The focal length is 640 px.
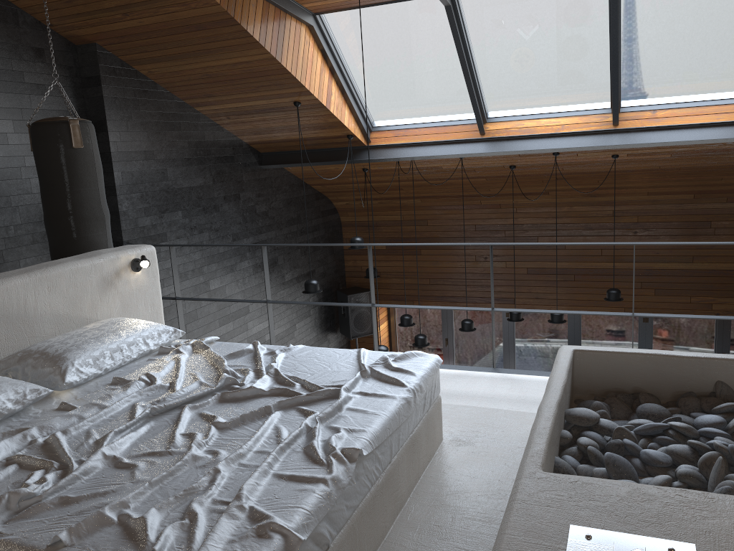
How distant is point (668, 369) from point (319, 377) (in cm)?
163

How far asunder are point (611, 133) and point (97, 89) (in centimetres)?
477

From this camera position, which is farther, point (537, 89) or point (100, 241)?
point (537, 89)

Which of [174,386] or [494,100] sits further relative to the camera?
[494,100]

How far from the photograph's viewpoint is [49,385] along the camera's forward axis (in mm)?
2858

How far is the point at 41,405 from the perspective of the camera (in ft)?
8.87

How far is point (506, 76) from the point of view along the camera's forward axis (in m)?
6.21

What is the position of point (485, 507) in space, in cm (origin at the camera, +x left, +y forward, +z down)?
(-46, 248, 91)

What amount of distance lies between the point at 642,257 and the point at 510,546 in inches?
297

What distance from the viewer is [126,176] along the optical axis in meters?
5.64

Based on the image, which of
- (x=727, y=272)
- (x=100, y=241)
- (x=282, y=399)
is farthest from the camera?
(x=727, y=272)

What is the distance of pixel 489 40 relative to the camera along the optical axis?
231 inches

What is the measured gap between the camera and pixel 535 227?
8.81 meters

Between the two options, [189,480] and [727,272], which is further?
[727,272]

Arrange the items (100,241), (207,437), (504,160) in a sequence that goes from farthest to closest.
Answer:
1. (504,160)
2. (100,241)
3. (207,437)

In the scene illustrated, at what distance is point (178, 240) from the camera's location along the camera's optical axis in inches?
248

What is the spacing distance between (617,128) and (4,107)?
5.34m

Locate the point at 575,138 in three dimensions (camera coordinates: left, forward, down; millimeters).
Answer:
(-2083, 6359, -1360)

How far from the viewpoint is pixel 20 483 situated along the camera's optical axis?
2.03 m

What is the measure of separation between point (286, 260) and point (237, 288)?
1164mm

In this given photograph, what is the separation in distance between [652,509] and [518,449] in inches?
47.0

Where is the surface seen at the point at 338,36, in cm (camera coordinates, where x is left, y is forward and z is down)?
(28, 618, -231)

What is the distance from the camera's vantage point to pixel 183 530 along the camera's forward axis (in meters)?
1.72
